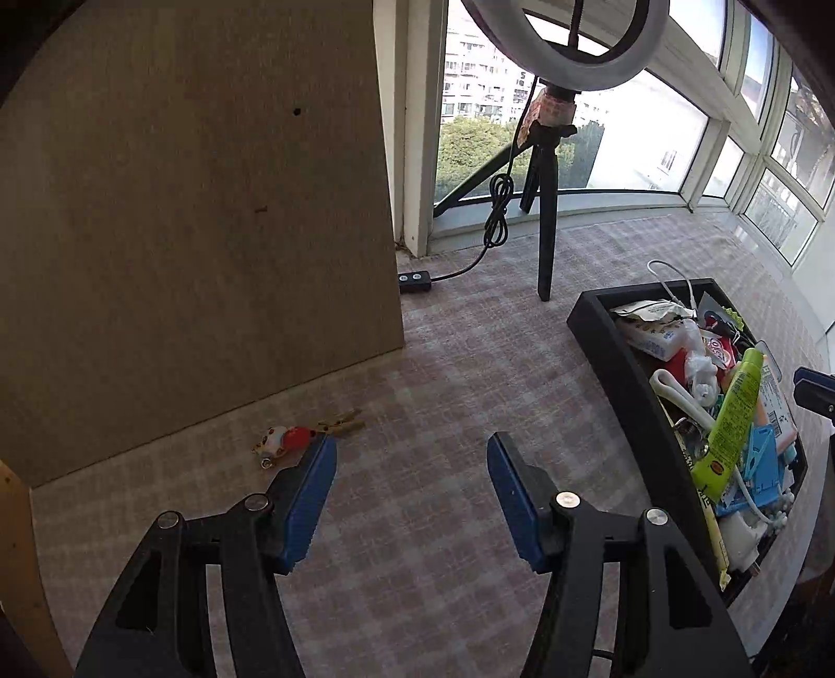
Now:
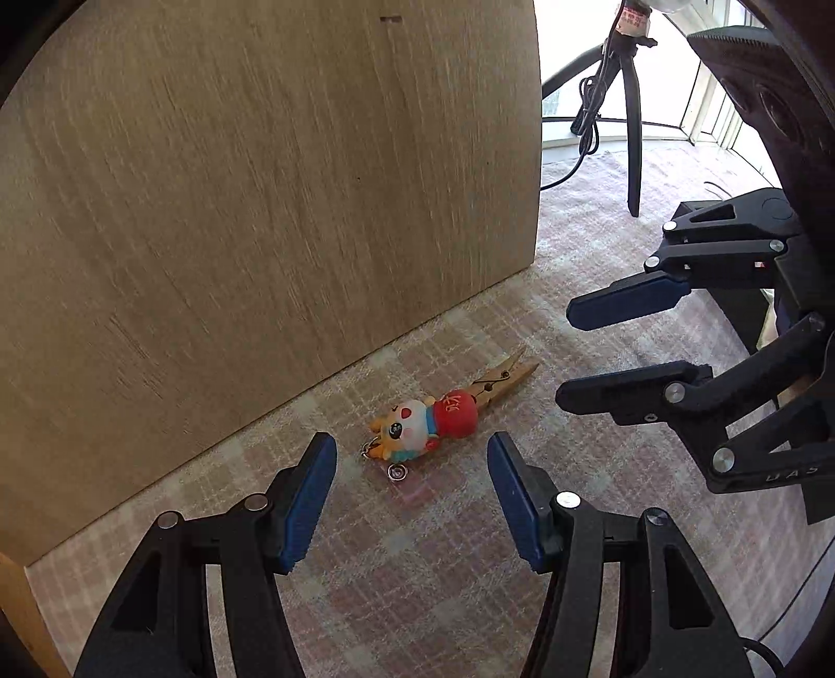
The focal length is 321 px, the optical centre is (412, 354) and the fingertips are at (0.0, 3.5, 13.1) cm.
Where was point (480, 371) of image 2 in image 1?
[328, 417]
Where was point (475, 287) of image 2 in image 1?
[350, 359]
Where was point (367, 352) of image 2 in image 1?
[271, 392]
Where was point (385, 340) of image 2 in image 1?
[281, 387]
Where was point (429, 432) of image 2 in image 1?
[280, 444]
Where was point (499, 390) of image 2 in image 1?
[332, 432]
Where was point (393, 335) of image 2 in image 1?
[286, 385]
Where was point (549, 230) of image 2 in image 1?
[437, 316]
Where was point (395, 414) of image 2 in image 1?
[267, 431]
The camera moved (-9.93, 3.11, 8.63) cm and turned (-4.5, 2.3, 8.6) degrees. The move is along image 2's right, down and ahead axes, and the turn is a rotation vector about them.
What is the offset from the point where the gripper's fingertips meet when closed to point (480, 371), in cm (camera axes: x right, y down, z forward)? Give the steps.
In image 1: (328, 417)
Lens distortion: small
With the camera's turn undone = (328, 417) rotated by (4.5, -2.3, -8.6) degrees = (324, 404)
Shift in x = 324 - 480 = -156 px
Pixels from centre = 324 - 412 = -88 px
Depth = (focal length · move right - pixels from centre · move ahead) / shift = (321 · (-9.93) - (-88) · 8.63) / (-156) = (-3187.53 - (-759.44)) / (-156) = -2428.09 / (-156) = 15.6 cm
Right of the camera = (x - centre x) · depth / focal length = (480 - 412) · 15.6 / 321 = 3.3 cm
Down from the camera = (y - centre y) · depth / focal length = (371 - 354) · 15.6 / 321 = 0.8 cm
From the fingertips = (right, down, depth) - fingertips = (3.3, 0.8, 15.6) - (0.0, 3.5, 13.1) = (3.3, -2.7, 2.5) cm
Would the fingertips close on that exact spot? no
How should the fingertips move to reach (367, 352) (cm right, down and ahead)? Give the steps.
In image 1: (271, 392)
Lens distortion: too large to triangulate
Estimated depth ≈ 15.4 cm
Right of the camera = (x - centre x) · depth / focal length = (367 - 412) · 15.4 / 321 = -2.2 cm
Down from the camera = (y - centre y) · depth / focal length = (352 - 354) · 15.4 / 321 = -0.1 cm
From the fingertips = (right, down, depth) - fingertips = (-2.2, -0.1, 15.4) - (0.0, 3.5, 13.1) = (-2.2, -3.6, 2.3) cm
Would the fingertips close on that exact spot? no
